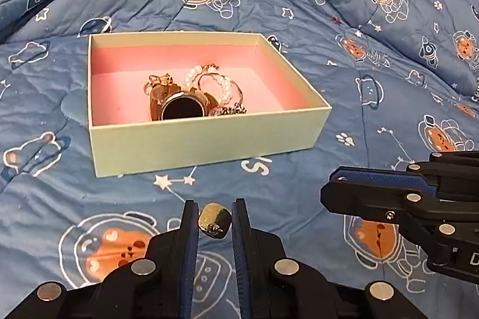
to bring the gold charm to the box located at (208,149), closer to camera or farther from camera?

Farther

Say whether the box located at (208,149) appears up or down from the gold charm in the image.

Up

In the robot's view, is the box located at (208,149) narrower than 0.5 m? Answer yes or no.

Yes

